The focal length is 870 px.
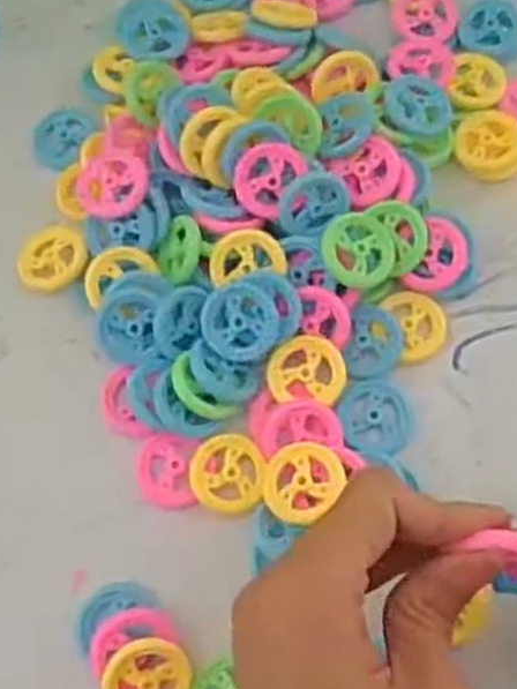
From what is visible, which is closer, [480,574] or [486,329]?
[480,574]

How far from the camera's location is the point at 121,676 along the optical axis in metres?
0.300

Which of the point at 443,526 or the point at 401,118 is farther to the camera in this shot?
the point at 401,118

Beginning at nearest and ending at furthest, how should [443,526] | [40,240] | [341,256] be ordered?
[443,526] < [341,256] < [40,240]

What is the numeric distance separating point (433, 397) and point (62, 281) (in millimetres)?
157

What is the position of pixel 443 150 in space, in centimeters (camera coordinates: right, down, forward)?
(7.9, -8.3, 36.9)

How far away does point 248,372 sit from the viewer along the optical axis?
339mm

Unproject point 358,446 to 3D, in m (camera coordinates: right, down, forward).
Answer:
(0.038, 0.038, 0.330)

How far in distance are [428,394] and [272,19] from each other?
0.177m

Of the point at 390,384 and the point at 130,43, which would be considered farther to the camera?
the point at 130,43

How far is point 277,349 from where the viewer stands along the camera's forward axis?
0.337 meters

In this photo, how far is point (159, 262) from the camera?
35.6 centimetres

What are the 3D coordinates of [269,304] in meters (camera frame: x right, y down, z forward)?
(0.004, -0.015, 0.333)

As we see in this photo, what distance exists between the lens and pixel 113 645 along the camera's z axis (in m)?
0.303

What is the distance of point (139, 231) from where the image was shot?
35.7cm

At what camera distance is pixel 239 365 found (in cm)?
33.8

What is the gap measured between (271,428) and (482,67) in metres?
0.190

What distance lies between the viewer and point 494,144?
0.370m

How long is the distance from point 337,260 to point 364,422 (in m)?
0.063

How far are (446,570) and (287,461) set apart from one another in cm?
8.9

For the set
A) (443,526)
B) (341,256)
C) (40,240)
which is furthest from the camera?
(40,240)

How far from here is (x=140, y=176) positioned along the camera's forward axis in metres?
0.355

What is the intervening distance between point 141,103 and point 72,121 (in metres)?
0.038
